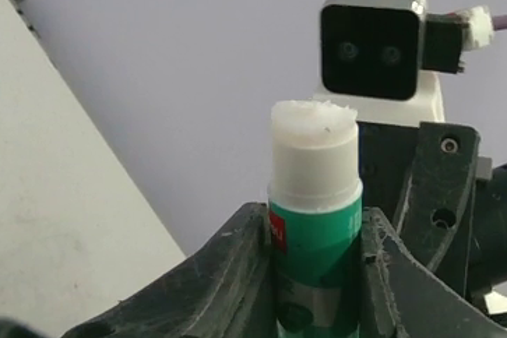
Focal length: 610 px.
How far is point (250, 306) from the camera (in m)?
0.085
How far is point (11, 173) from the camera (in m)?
0.646
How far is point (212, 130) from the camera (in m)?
0.884
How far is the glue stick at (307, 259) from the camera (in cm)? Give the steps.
True size: about 1.4 cm
Edges: (275, 259), (355, 261)
Size in pixels = sqrt((355 - 275)^2 + (261 - 259)^2) = 80 px
Depth = focal length * true size / size in pixels = 610 * 1.4 / 80 = 10.7 cm
